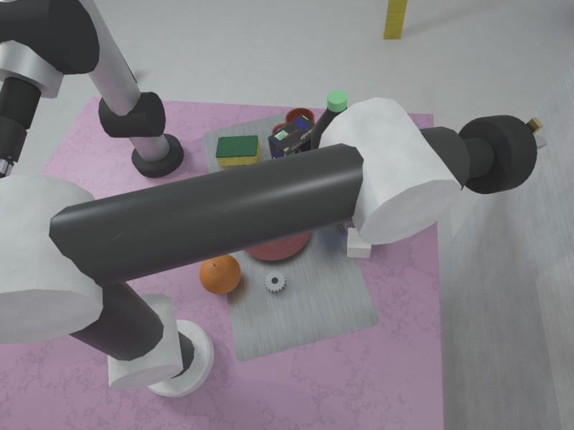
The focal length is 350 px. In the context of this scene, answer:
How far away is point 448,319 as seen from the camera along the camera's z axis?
4.344 ft

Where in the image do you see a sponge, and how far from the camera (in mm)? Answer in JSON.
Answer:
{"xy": [237, 150], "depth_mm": 860}

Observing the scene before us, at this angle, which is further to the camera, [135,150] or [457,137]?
[135,150]

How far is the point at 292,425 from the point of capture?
1.901 feet

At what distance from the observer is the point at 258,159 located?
2.893 ft

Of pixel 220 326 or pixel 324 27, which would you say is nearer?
pixel 220 326

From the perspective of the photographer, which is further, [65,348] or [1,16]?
[65,348]

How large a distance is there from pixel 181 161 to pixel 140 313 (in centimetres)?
55.6

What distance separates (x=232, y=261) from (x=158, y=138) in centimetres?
37.5

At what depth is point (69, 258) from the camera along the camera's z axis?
267 mm

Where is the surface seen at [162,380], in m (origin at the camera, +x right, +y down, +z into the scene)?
(-0.188, 0.250, 0.530)

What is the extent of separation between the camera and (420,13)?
2.371 metres

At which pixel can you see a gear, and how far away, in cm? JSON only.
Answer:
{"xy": [276, 286], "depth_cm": 69.0}

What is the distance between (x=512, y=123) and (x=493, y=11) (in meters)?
2.578

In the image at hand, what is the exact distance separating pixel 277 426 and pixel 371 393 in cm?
16.5

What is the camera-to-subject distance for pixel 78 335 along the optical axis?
35.7cm

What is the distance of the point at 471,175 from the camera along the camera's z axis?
1.196 feet

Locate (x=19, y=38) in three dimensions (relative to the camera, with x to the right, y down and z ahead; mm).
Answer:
(-329, -218, 432)

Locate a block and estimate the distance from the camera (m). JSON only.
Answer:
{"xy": [357, 245], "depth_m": 0.688}

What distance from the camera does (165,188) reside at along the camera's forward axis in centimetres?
29.3
